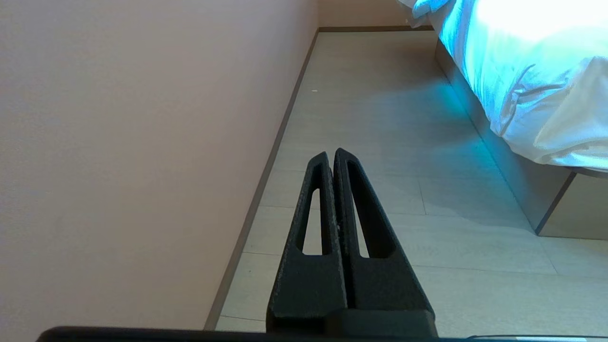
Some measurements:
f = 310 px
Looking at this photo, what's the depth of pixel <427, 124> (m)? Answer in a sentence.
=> Pixel <427, 124> is at a depth of 1.452 m.
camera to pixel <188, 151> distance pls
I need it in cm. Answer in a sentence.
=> Pixel <188, 151> appears at a camera distance of 62.7 cm.
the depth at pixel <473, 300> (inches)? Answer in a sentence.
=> Pixel <473, 300> has a depth from the camera of 31.0 in.
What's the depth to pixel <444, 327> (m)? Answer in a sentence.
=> Pixel <444, 327> sits 0.737 m from the camera.
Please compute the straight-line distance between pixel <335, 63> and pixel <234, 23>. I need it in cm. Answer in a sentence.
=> The segment joining pixel <335, 63> and pixel <234, 23> has a length of 139.7 cm.
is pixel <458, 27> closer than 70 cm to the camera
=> No.
